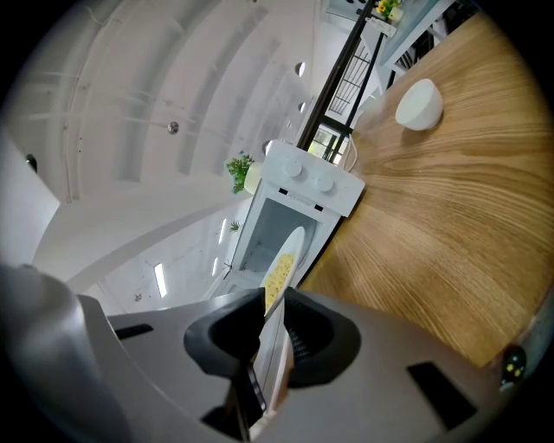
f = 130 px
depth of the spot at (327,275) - 30.2 centimetres.
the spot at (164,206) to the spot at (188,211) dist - 37.8 centimetres.
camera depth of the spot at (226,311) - 6.5 centimetres.
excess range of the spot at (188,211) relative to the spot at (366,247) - 152.9 centimetres.
